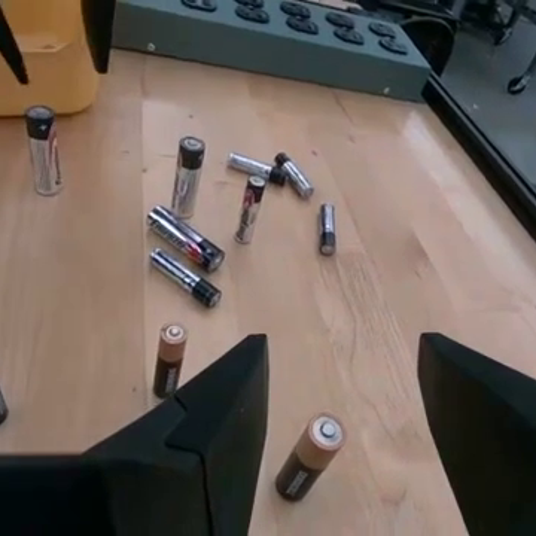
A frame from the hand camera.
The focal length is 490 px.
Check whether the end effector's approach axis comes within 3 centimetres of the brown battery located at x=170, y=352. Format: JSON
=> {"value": false}
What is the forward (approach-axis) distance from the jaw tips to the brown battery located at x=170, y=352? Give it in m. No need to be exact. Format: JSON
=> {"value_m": 0.07}
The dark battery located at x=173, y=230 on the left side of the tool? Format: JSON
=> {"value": true}
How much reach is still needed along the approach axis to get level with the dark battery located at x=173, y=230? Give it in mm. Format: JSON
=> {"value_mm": 164}
